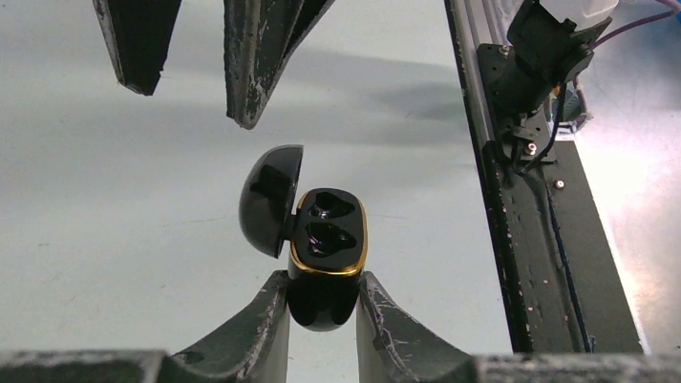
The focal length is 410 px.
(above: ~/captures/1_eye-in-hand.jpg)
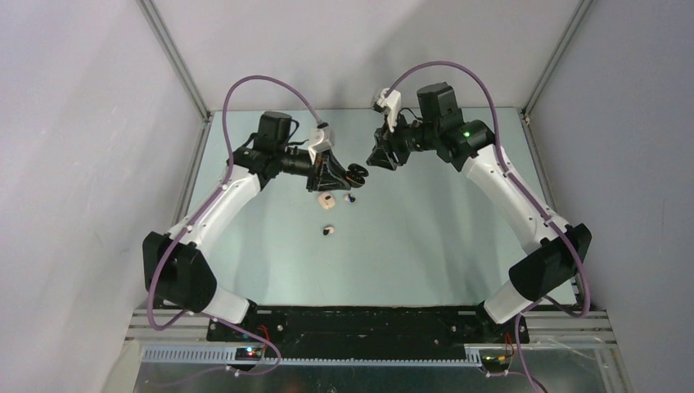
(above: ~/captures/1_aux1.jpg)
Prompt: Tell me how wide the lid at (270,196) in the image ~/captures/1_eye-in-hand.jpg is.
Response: 1.5 centimeters

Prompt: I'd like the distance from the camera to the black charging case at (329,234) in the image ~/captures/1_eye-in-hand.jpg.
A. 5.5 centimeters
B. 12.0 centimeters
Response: B

